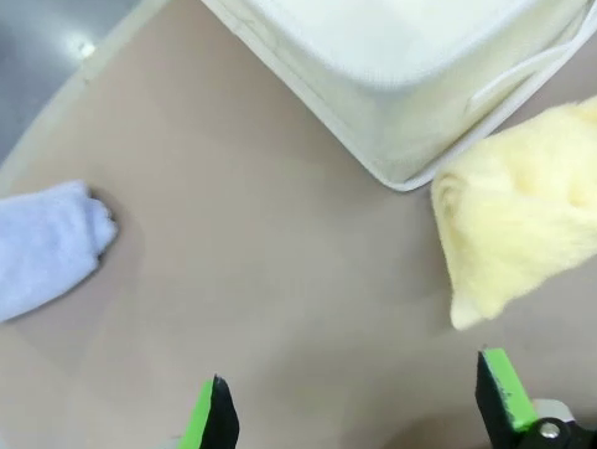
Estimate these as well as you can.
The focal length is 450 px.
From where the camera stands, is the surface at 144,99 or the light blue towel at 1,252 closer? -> The light blue towel at 1,252
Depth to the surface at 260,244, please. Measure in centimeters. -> About 29.5 cm
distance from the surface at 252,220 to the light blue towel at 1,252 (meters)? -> About 0.187 m
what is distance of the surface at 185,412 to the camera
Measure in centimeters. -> About 29.8 cm
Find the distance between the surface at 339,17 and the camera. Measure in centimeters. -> About 29.3 cm
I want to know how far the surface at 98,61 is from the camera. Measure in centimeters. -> About 147.6 cm
